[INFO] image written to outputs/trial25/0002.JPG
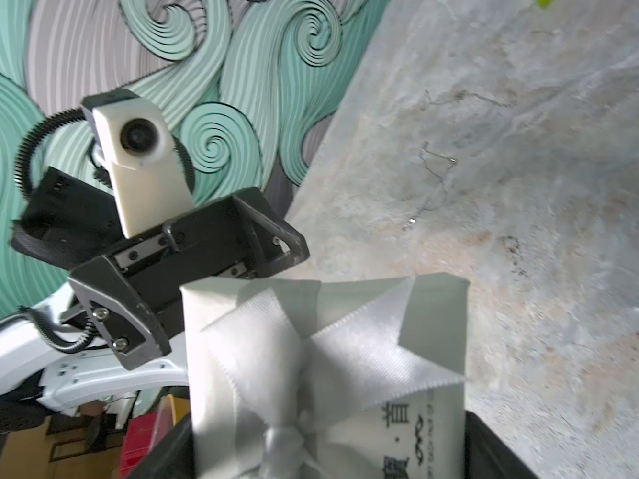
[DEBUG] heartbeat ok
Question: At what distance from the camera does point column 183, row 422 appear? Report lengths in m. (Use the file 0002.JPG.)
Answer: 0.089 metres

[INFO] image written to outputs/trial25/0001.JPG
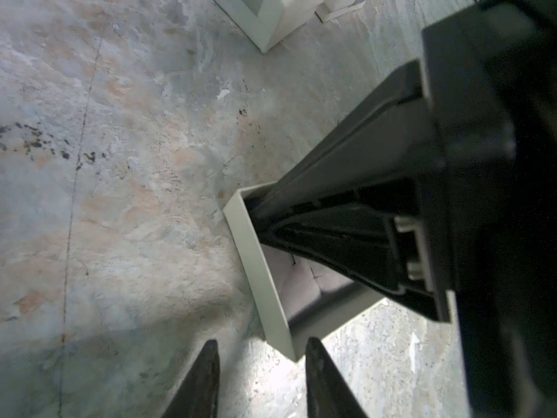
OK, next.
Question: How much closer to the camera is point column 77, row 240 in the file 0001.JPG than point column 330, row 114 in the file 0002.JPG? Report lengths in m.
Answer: 0.640 metres

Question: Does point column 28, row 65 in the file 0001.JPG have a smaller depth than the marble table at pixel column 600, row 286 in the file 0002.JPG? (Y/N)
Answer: Y

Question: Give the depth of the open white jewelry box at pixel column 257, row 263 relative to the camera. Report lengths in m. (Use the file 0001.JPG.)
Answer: 0.111 metres

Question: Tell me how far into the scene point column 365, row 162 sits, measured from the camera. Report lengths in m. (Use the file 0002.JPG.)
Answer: 0.532 metres

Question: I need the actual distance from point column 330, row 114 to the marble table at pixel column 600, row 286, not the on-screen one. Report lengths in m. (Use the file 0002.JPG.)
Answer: 0.604 metres

